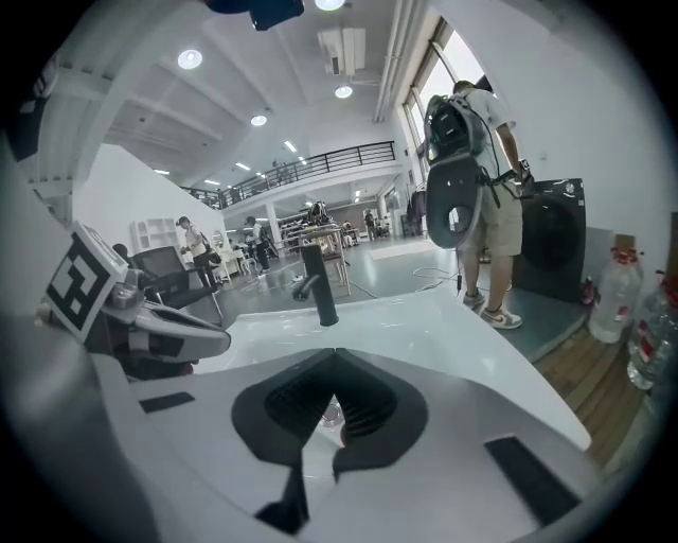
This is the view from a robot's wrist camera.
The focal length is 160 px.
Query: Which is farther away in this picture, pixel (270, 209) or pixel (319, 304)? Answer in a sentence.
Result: Pixel (270, 209) is more distant.
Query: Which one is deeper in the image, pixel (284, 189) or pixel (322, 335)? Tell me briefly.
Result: Pixel (284, 189), by depth.
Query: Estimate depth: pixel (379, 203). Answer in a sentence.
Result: The camera is 525 cm from pixel (379, 203).
